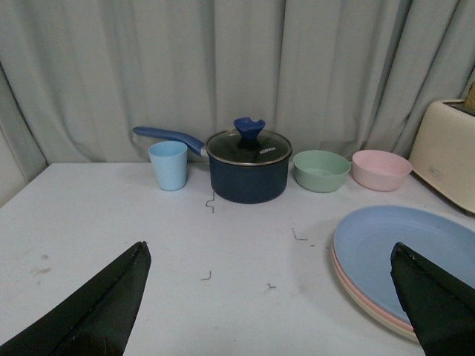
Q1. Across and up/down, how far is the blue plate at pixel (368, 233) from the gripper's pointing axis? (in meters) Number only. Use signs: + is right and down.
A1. 0.205, 0.242

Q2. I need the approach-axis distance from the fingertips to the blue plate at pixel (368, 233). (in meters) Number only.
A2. 0.295

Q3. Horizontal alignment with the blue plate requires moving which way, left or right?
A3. right

